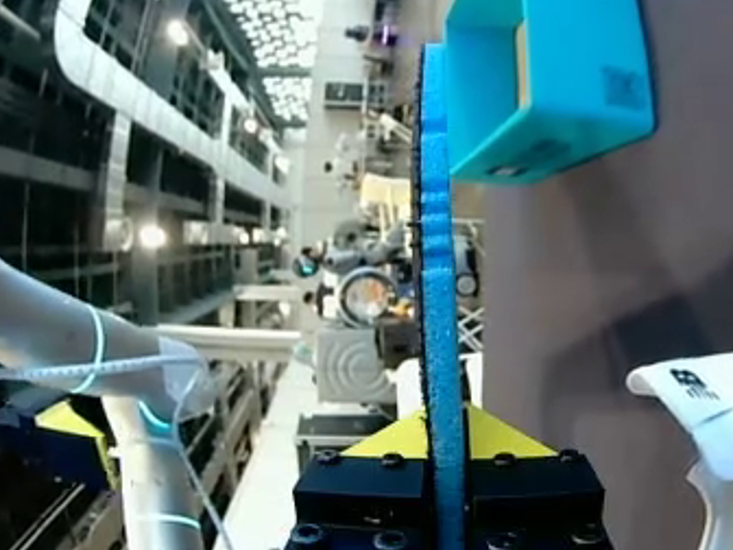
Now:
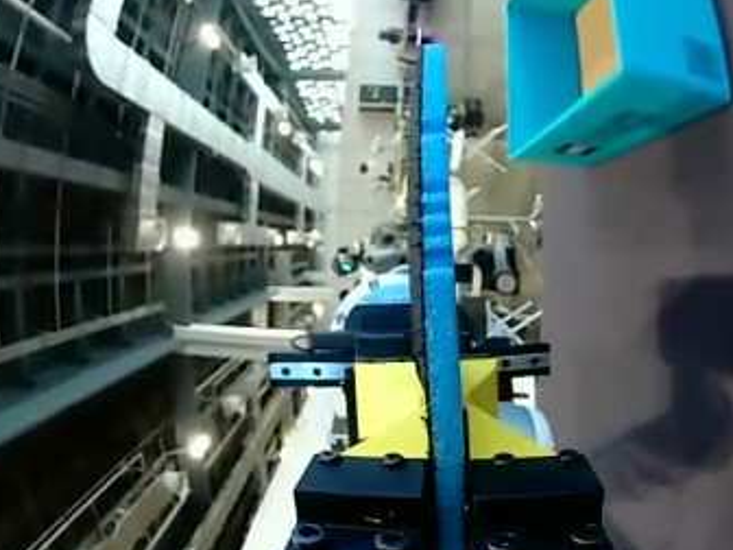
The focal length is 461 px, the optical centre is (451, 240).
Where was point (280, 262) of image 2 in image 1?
[246, 261]
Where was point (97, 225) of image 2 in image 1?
[64, 226]
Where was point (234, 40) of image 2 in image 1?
[202, 37]
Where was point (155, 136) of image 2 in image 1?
[122, 134]
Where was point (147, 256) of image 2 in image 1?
[113, 256]
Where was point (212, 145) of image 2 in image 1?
[178, 143]
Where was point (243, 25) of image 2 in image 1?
[211, 21]
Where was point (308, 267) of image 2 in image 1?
[274, 265]
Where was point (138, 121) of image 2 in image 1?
[105, 119]
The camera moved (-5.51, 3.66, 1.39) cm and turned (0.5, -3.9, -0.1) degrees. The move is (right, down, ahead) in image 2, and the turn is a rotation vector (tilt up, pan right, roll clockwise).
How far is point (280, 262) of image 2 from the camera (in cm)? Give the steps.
Match in image 1: (246, 261)
Lens distortion: too large to triangulate
Depth by eye: about 687.3 cm
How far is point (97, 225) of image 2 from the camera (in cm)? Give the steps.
Match in image 1: (64, 226)
Lens distortion: too large to triangulate
Depth by eye: about 421.3 cm
